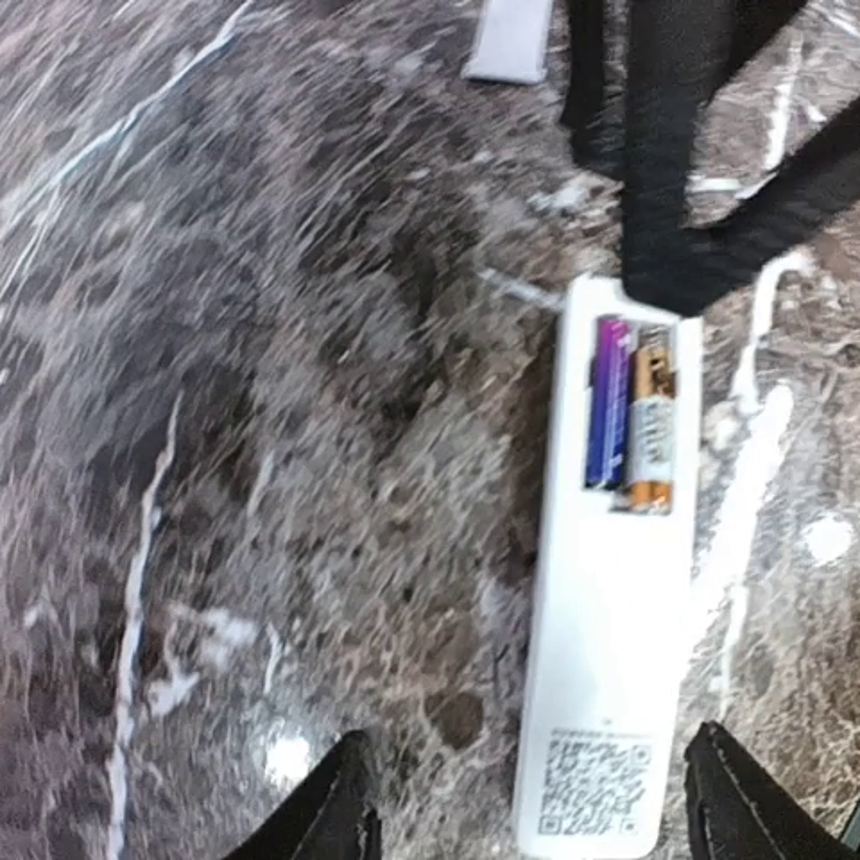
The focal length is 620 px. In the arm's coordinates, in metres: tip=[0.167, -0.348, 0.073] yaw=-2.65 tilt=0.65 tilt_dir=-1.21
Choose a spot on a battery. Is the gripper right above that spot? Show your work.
Battery: pixel (613, 332)
Going straight down, the gripper lands at: (516, 706)
Gap right in the picture ≈ 0.026 m
Gap up in the picture ≈ 0.091 m
Picture right, in the arm's axes = (cos(yaw), sin(yaw)) = (cos(-2.65), sin(-2.65)) = (-0.882, -0.472)
Picture up, in the arm's axes = (-sin(yaw), cos(yaw)) = (0.472, -0.882)
Move = gap right × picture right + gap up × picture up = 0.026 × (-0.882, -0.472) + 0.091 × (0.472, -0.882) = (0.020, -0.093) m
Target = tip + move = (0.167, -0.348) + (0.020, -0.093) = (0.187, -0.441) m
Distance to move = √(0.020² + (-0.093)²) = 0.095 m
Lined up (within 0.02 m)? 0.095 ≥ 0.02, so no
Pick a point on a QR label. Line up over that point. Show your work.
QR label: pixel (597, 774)
Going straight down, the gripper lands at: (516, 706)
Gap right in the picture ≈ 0.019 m
Gap up in the picture ≈ -0.018 m
Picture right, in the arm's axes = (cos(yaw), sin(yaw)) = (cos(-2.65), sin(-2.65)) = (-0.882, -0.472)
Picture up, in the arm's axes = (-sin(yaw), cos(yaw)) = (0.472, -0.882)
Move = gap right × picture right + gap up × picture up = 0.019 × (-0.882, -0.472) + (-0.018) × (0.472, -0.882) = (-0.025, 0.007) m
Target = tip + move = (0.167, -0.348) + (-0.025, 0.007) = (0.142, -0.341) m
Distance to move = √((-0.025)² + 0.007²) = 0.026 m
Lined up before moving (within 0.02 m)? 0.026 ≥ 0.02, so no
